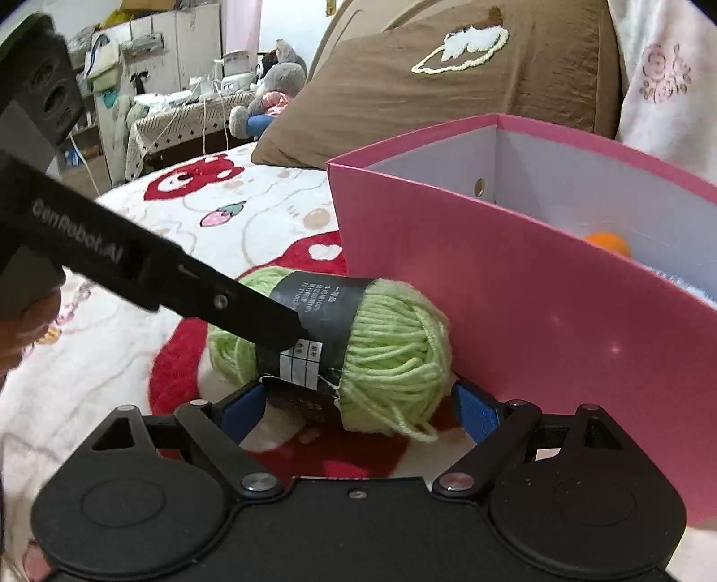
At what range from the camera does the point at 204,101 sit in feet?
3.275

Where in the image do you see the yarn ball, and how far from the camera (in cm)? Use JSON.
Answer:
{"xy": [395, 354], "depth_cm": 12.1}

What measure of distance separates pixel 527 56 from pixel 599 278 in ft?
1.058

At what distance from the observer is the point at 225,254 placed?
34.0 centimetres

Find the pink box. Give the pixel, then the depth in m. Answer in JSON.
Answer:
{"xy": [538, 314], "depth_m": 0.120}

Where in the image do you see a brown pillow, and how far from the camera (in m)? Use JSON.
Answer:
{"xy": [426, 90], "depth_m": 0.352}

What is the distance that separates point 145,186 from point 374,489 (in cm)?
79.4

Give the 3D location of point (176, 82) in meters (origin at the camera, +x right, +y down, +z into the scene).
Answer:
(-1.491, -1.884, 1.965)

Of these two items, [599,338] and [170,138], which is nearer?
[599,338]

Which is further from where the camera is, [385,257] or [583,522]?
[385,257]

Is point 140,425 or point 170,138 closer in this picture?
point 140,425

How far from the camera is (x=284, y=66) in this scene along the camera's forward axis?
0.971 metres

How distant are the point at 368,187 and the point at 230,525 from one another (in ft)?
0.506

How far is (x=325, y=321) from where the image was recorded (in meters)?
0.132

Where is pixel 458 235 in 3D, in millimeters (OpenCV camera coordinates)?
(42, -31, 133)

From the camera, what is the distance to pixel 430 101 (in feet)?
1.139

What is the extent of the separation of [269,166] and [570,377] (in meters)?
0.625

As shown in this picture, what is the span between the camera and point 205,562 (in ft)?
0.118

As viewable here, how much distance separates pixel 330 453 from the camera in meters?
0.160

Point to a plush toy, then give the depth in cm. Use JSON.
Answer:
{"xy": [278, 85], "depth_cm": 98.5}

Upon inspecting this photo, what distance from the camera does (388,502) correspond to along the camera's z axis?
0.053m
